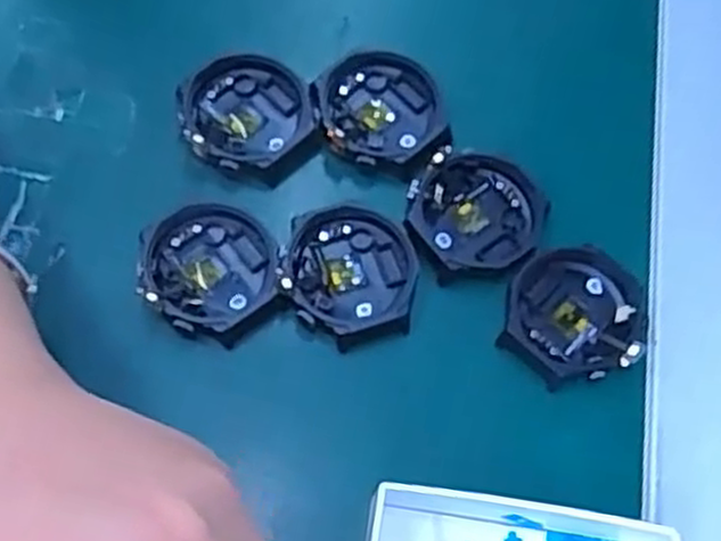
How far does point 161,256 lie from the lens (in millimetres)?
315

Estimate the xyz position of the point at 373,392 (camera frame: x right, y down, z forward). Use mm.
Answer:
(4, 49, 329)

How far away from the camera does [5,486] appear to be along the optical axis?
0.179 m

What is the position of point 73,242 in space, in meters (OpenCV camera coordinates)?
(-0.108, -0.009, 0.321)

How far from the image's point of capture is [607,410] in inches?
12.31

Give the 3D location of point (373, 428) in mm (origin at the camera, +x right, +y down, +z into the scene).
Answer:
(4, 63, 328)

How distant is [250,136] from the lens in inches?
13.62

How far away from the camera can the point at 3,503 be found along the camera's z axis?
0.177 m

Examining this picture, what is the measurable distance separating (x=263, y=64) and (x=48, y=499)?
221mm

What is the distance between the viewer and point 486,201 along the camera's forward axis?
34.1 centimetres

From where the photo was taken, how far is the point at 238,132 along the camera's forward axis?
345mm

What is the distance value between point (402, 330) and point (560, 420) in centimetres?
6.8

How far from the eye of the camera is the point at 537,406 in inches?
12.61

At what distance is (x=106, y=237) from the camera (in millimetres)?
321
